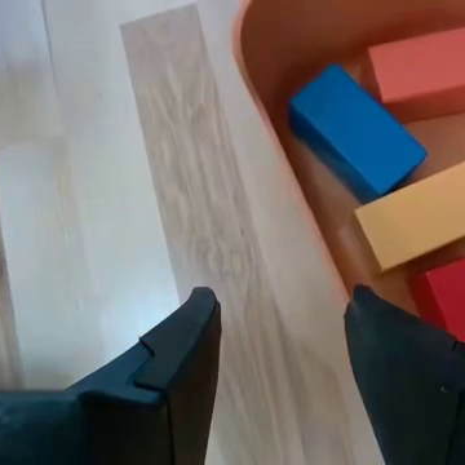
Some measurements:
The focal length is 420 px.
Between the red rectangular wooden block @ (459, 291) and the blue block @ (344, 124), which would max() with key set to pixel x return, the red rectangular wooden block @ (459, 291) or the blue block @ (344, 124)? the red rectangular wooden block
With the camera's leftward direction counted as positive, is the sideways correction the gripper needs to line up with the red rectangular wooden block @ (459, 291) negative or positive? negative
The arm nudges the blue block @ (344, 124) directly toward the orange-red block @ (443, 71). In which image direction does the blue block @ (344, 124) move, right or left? right
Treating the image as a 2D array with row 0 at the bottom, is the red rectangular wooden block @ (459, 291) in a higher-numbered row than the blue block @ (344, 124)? no
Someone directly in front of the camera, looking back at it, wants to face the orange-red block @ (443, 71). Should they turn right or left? left
